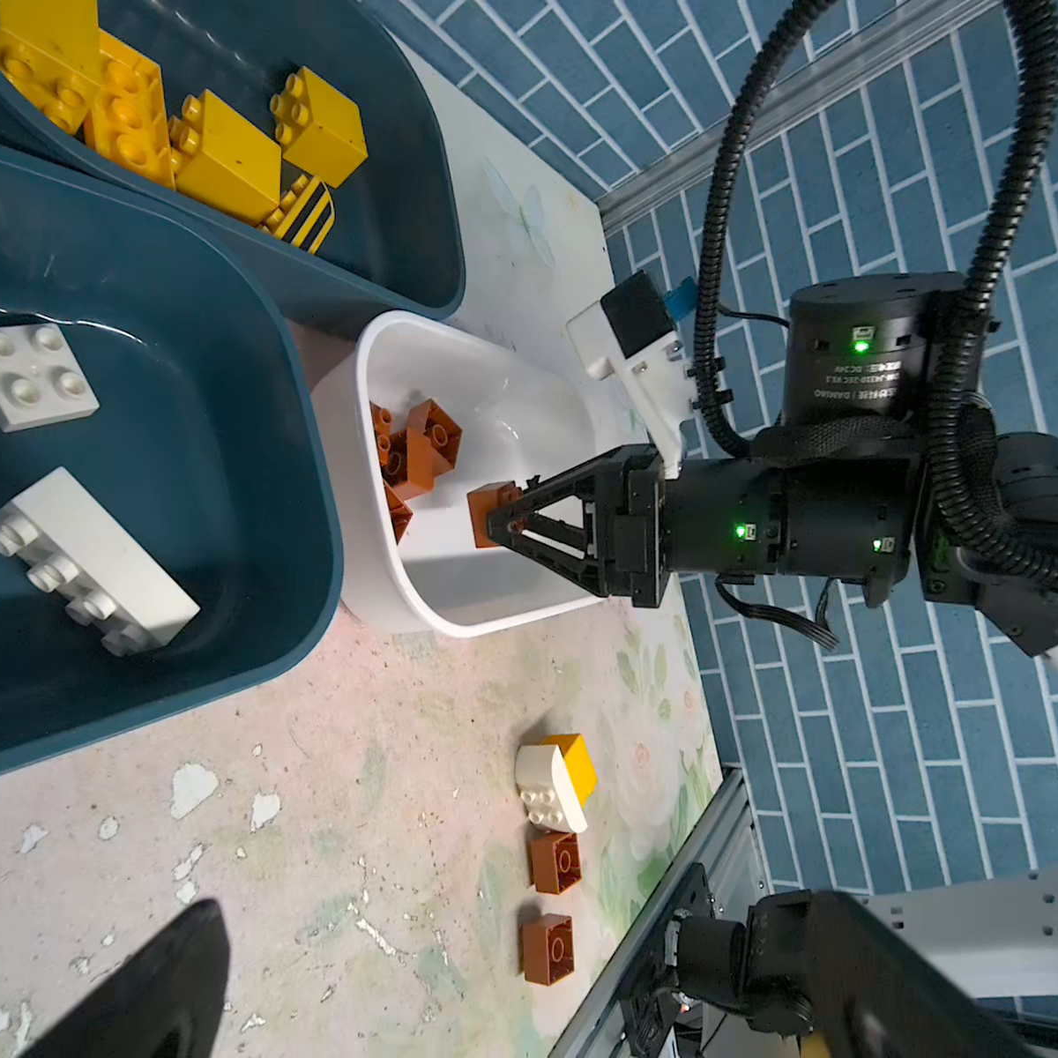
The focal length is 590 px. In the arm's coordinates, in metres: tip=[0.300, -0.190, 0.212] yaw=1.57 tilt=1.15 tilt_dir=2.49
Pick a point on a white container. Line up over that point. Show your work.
White container: pixel (441, 358)
Where the gripper would land: (42, 862)
Error right in the image ≈ 0.129 m
Error up in the image ≈ 0.255 m
Image right, in the arm's axes = (cos(yaw), sin(yaw)) = (cos(1.57), sin(1.57)) = (0.001, 1.000)
Image up, in the arm's axes = (-sin(yaw), cos(yaw)) = (-1.000, 0.001)
Move = error right × image right + error up × image up = 0.129 × (0.001, 1.000) + 0.255 × (-1.000, 0.001) = (-0.255, 0.129) m
New position = tip + move = (0.300, -0.190) + (-0.255, 0.129) = (0.045, -0.061) m
Distance to move = √((-0.255)² + 0.129²) = 0.286 m
Lined up before moving (within 0.02 m)? 0.286 ≥ 0.02, so no
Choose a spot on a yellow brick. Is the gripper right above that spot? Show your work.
Yellow brick: pixel (317, 115)
Where the gripper would land: (42, 862)
Error right in the image ≈ 0.035 m
Error up in the image ≈ 0.353 m
Image right, in the arm's axes = (cos(yaw), sin(yaw)) = (cos(1.57), sin(1.57)) = (0.001, 1.000)
Image up, in the arm's axes = (-sin(yaw), cos(yaw)) = (-1.000, 0.001)
Move = error right × image right + error up × image up = 0.035 × (0.001, 1.000) + 0.353 × (-1.000, 0.001) = (-0.353, 0.035) m
New position = tip + move = (0.300, -0.190) + (-0.353, 0.035) = (-0.053, -0.155) m
Distance to move = √((-0.353)² + 0.035²) = 0.355 m
Lined up (within 0.02 m)? 0.355 ≥ 0.02, so no
